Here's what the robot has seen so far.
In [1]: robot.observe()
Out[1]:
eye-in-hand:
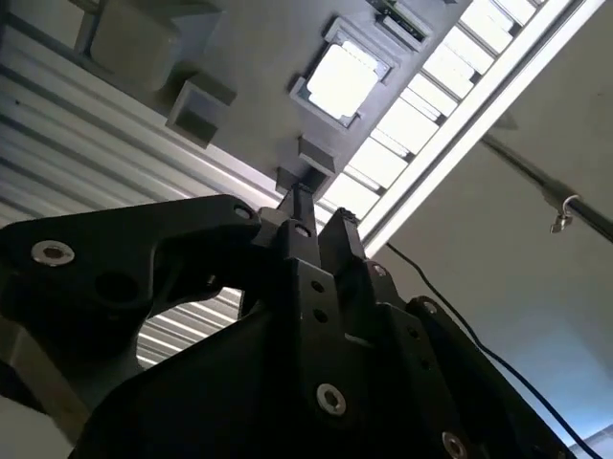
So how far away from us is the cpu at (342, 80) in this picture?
27.8cm
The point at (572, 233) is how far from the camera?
135.5cm
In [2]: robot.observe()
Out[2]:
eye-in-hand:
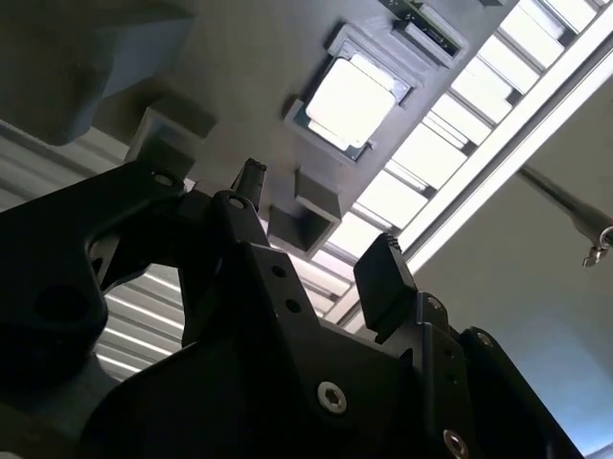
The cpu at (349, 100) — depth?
21.8cm
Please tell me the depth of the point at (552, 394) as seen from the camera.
175.7cm
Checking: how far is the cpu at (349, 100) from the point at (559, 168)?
119.9cm
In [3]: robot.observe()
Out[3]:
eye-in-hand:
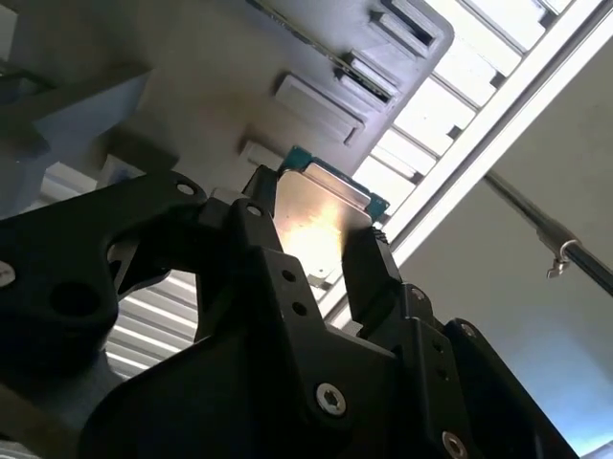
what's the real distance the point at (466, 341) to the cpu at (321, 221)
6.8cm
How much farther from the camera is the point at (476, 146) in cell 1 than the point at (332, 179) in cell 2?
91.9cm
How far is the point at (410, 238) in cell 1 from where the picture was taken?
135.7cm
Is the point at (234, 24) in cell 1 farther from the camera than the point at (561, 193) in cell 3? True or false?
False
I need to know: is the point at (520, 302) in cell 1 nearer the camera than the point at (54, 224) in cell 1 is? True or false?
False
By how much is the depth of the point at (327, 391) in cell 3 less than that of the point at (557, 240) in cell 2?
122.2cm
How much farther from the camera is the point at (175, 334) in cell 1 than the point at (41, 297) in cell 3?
38.7cm
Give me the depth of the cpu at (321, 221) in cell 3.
14.9cm
